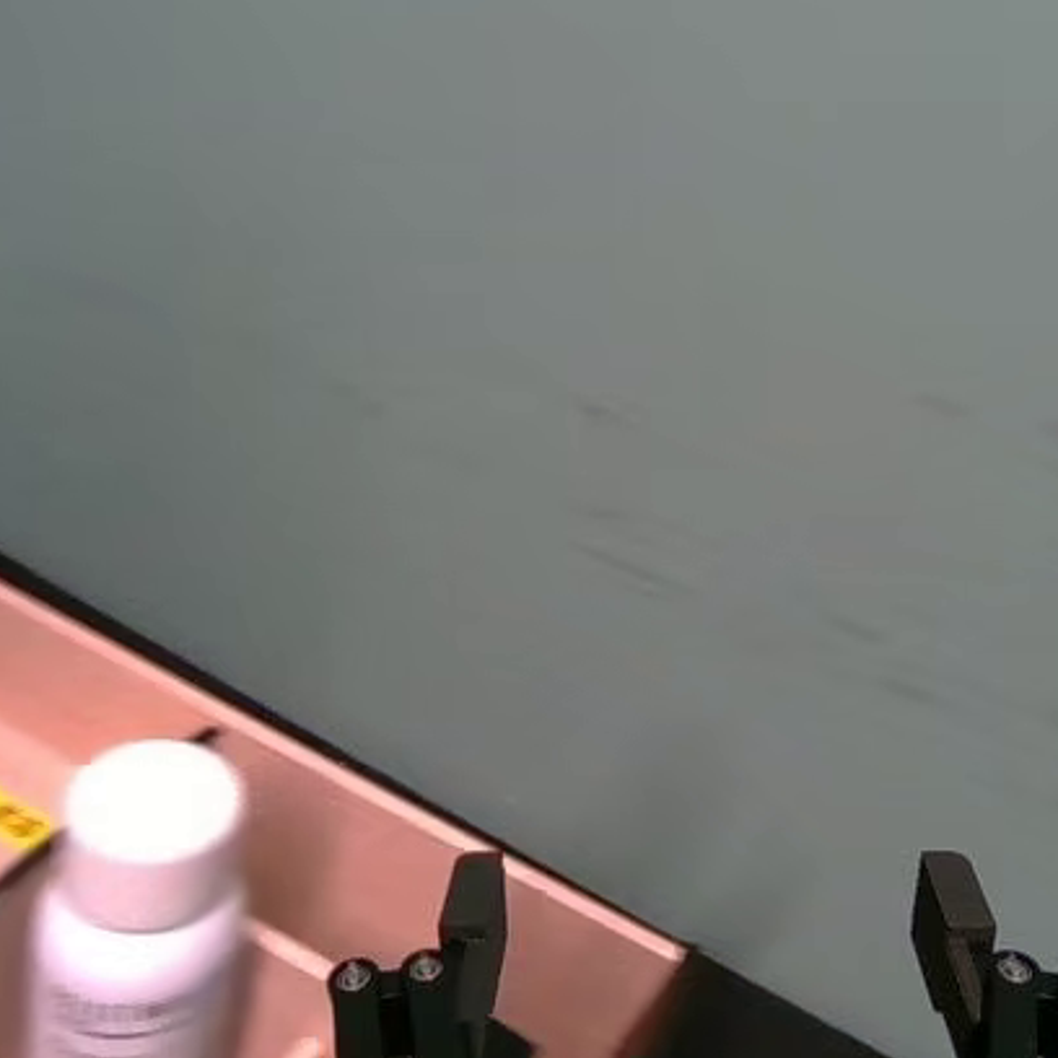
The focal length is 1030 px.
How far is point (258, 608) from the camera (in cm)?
52.7
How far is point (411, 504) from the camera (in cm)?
47.0
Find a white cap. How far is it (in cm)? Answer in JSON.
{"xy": [156, 810], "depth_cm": 21.4}
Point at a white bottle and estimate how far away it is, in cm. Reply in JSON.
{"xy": [138, 927], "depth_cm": 21.5}
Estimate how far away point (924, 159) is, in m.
0.343
